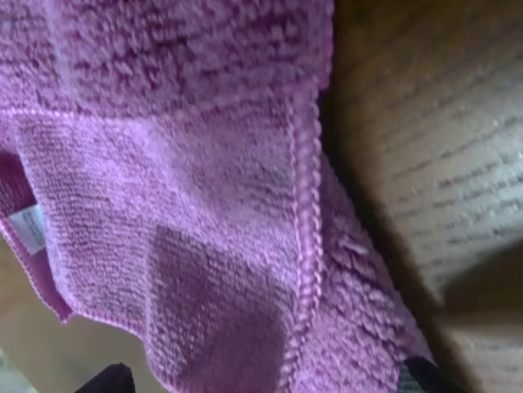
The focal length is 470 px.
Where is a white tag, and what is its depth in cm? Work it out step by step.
Pixel: (26, 219)
Opposite edges: (23, 211), (42, 248)
Span in the image = √((42 − 23)² + (248 − 211)²) = 42 px
Actual span ≈ 1.7 cm
Distance from the camera = focal length × actual span / span in the image = 470 × 1.7 / 42 = 19.0 cm
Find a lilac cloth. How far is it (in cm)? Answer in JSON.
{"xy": [122, 82], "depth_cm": 8.0}
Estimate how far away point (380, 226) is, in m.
0.09
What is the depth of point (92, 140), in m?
0.12
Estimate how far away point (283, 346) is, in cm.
9.7
